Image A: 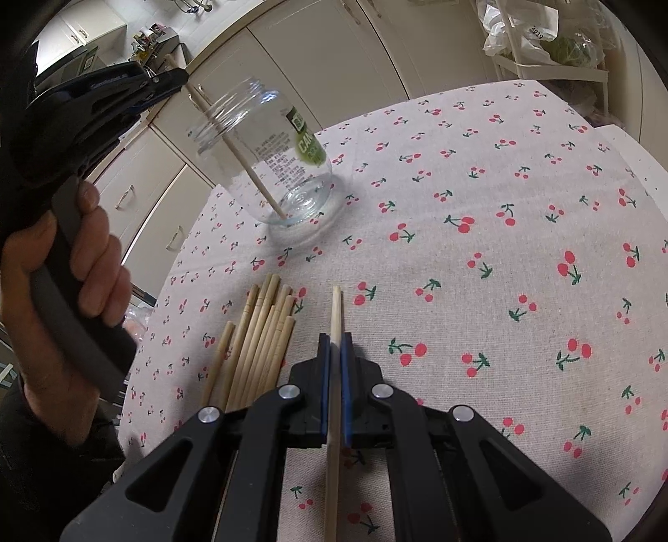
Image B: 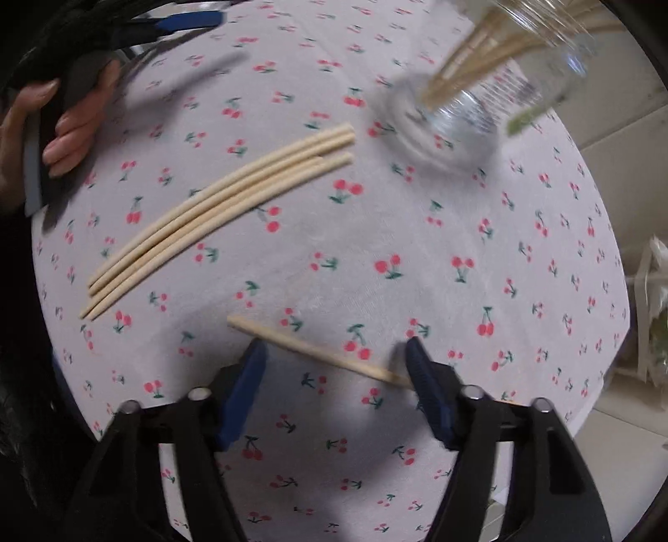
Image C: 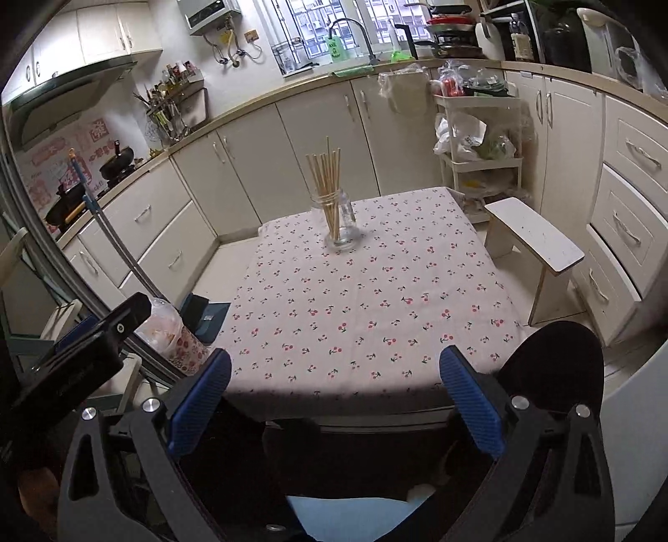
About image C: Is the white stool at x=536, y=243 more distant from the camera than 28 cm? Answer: yes
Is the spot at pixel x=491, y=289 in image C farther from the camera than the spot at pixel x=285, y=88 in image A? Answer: no
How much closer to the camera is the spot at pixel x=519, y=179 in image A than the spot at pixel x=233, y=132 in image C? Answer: 98.4 cm
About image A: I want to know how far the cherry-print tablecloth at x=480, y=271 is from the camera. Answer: 11.3 cm
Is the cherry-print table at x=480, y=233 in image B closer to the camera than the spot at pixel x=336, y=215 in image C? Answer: yes
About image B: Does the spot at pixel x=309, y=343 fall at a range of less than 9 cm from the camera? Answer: no
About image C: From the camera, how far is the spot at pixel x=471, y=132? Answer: 78.5 cm
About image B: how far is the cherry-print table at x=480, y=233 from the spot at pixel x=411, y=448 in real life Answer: 14.0 cm
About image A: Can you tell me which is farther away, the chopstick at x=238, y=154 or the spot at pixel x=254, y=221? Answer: the spot at pixel x=254, y=221
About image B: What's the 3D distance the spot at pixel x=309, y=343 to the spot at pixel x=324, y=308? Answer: 2.1 cm
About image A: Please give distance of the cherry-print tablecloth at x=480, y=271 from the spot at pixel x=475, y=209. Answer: 4.3 cm
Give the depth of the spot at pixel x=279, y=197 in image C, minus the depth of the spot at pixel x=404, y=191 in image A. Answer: 122.7 cm
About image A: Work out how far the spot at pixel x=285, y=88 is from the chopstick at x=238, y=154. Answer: 89.5 cm
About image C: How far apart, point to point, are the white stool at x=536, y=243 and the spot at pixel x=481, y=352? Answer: 54.0 cm
